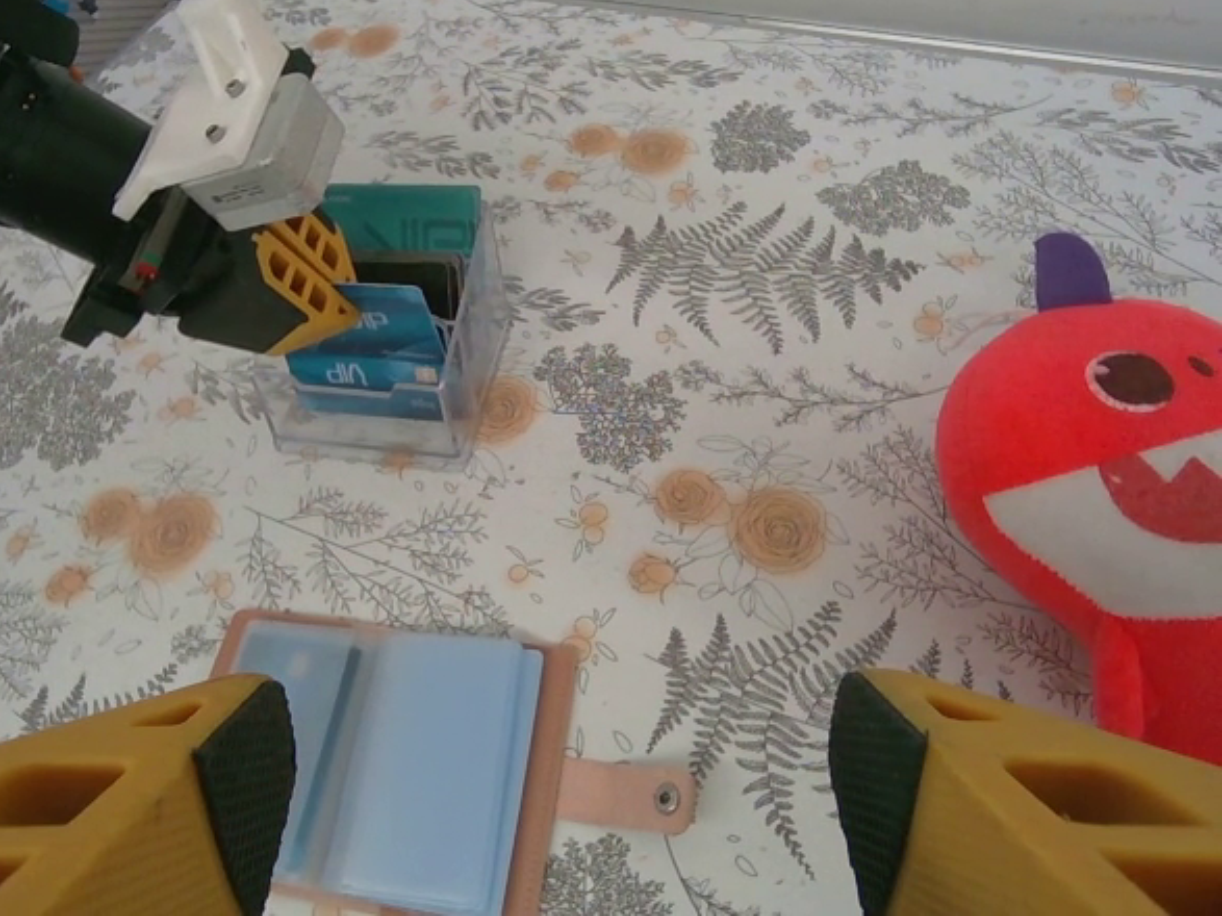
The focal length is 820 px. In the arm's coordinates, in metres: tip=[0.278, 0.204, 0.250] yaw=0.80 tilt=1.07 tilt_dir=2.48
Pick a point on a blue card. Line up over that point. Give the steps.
Blue card: at (384, 344)
Spot straight below the gripper: (696, 888)
Gap right in the image ≈ -0.118 m
Gap up in the image ≈ 0.218 m
Image right, in the arm's axes = (cos(yaw), sin(yaw)) = (cos(0.80), sin(0.80)) = (0.697, 0.717)
Image up, in the arm's axes = (-sin(yaw), cos(yaw)) = (-0.717, 0.697)
Move = gap right × image right + gap up × image up = -0.118 × (0.697, 0.717) + 0.218 × (-0.717, 0.697) = (-0.239, 0.067) m
Goal = tip + move = (0.278, 0.204) + (-0.239, 0.067) = (0.039, 0.271) m
Distance to move = √((-0.239)² + 0.067²) = 0.248 m
Lined up already (within 0.02 m)? 0.248 ≥ 0.02, so no
